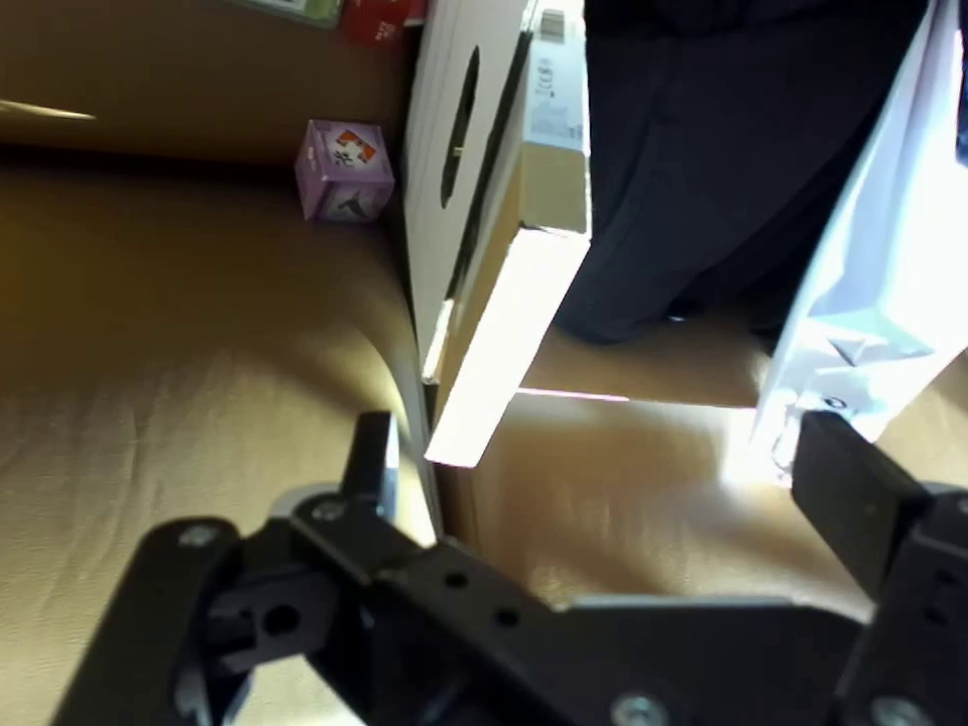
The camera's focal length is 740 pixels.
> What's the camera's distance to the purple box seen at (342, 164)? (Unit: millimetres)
595 millimetres
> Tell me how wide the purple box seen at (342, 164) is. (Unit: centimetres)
8.6 centimetres
